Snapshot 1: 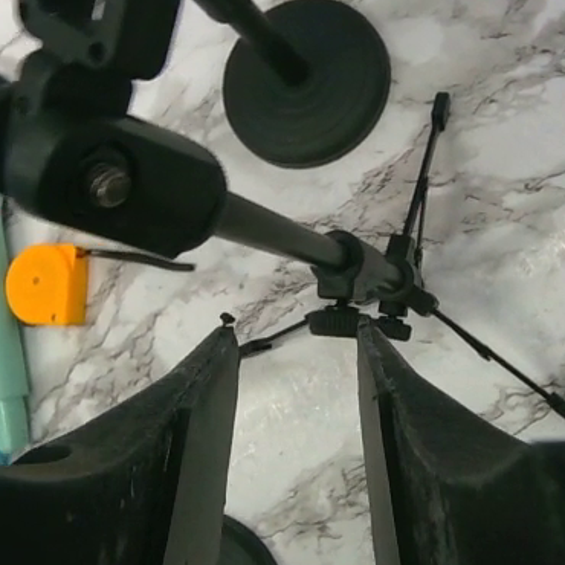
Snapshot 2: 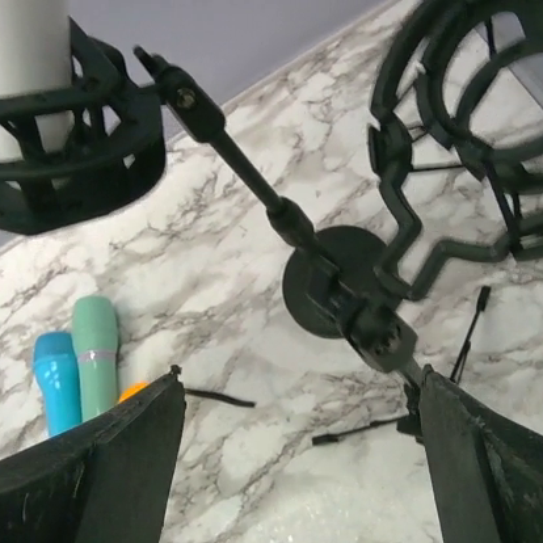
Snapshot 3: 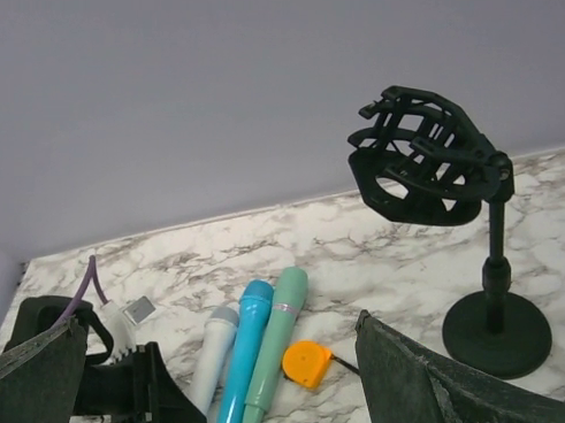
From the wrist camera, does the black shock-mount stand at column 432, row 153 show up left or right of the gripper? right
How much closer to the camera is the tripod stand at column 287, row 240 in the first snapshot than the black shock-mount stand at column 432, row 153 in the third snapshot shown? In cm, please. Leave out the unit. 12
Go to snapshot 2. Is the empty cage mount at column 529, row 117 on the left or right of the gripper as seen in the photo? right
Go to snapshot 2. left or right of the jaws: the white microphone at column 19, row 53 left
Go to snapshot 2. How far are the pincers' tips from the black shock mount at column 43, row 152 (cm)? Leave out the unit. 13
